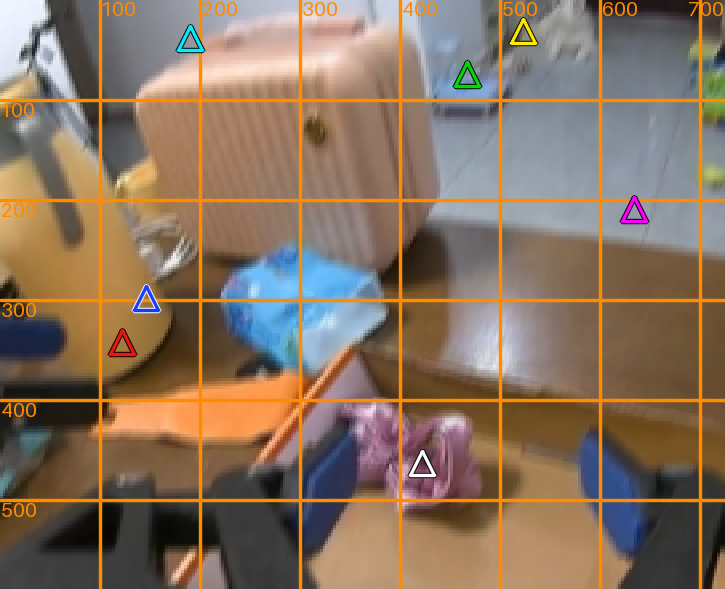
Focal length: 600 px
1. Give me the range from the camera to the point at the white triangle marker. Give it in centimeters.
39
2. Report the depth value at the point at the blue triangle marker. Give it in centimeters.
61
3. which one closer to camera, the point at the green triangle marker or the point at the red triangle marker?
point at the red triangle marker
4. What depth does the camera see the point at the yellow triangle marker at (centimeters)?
372
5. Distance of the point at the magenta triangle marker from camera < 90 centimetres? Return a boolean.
False
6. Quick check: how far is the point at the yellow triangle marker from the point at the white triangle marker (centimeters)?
399
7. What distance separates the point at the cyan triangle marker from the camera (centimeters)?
337
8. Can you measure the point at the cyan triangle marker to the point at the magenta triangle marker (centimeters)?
282
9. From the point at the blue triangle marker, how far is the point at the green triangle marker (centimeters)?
277
